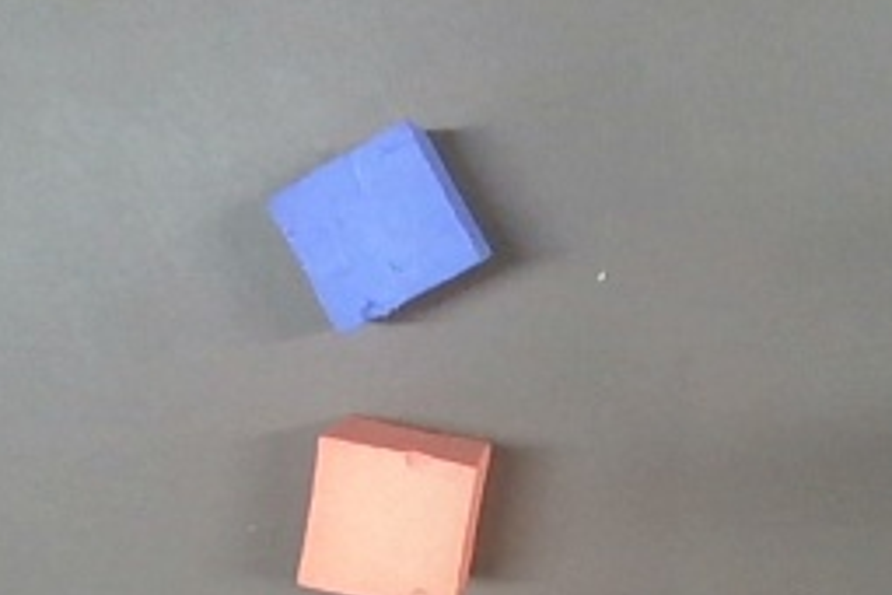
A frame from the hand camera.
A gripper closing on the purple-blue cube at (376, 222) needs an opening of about 6.2 centimetres.
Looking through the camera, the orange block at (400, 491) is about 52.2 centimetres away.
